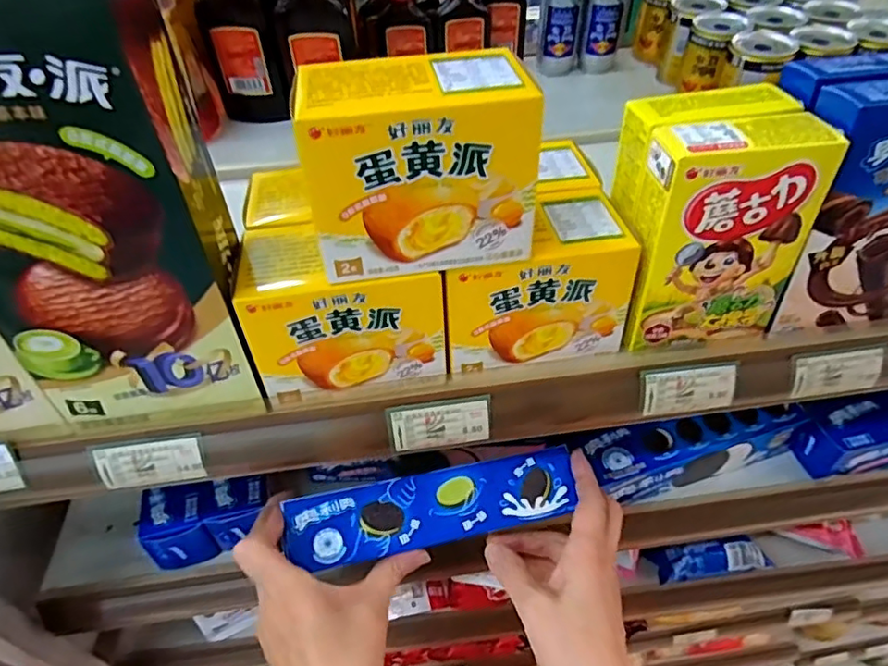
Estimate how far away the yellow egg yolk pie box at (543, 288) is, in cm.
35.2
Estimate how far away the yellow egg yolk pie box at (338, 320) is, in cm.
34.1
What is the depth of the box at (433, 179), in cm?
29.0
